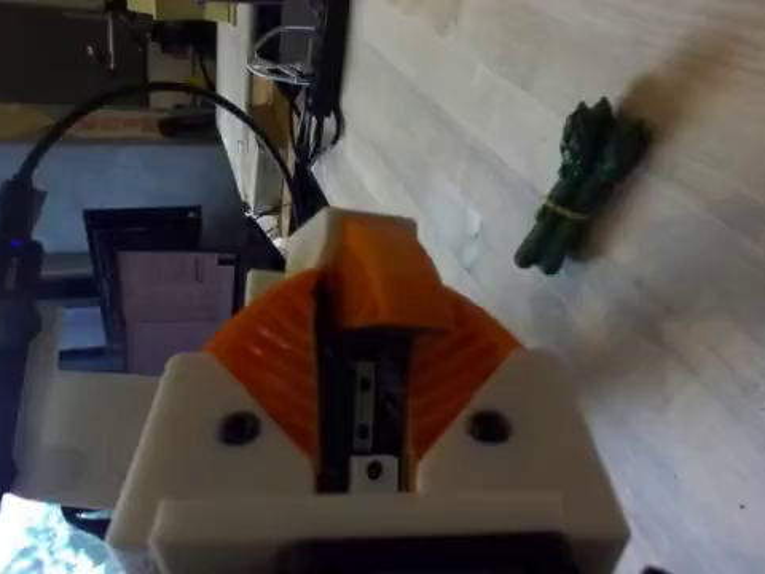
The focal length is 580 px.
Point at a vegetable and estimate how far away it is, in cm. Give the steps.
Position in the image: (582, 182)
Endpoints: (526, 267), (620, 112)
Size in the image = √((620 - 526)² + (267 - 112)²) = 181 px
Actual size ≈ 9.2 cm
Depth = focal length · actual size / size in the image = 580 · 9.2 / 181 = 29.5 cm
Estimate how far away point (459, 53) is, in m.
0.433
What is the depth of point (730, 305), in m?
0.236
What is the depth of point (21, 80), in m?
2.982
